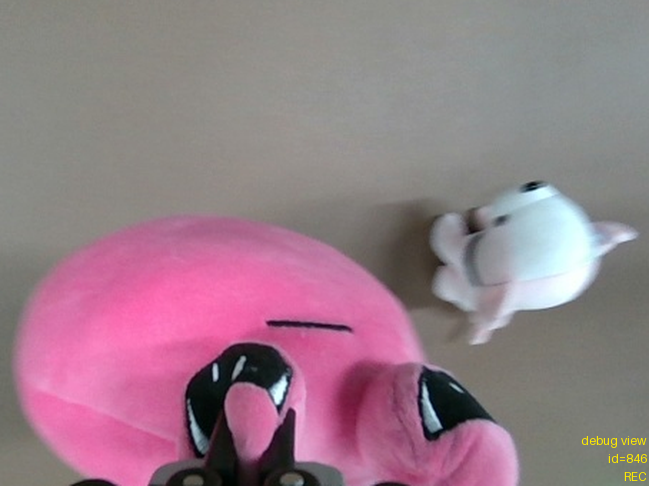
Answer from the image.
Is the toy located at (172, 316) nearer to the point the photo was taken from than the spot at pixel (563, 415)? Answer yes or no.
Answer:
Yes.
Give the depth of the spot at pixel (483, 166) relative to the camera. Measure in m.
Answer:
0.62
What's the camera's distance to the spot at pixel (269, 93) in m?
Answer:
0.53
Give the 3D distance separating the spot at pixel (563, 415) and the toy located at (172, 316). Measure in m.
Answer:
0.67
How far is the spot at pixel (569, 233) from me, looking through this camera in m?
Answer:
0.46
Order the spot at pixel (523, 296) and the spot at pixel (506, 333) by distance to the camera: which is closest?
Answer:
spot at pixel (523, 296)
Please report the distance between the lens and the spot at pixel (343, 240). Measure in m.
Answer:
0.58
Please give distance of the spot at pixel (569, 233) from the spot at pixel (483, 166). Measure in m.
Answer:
0.18
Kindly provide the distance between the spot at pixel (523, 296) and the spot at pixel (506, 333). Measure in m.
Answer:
0.20
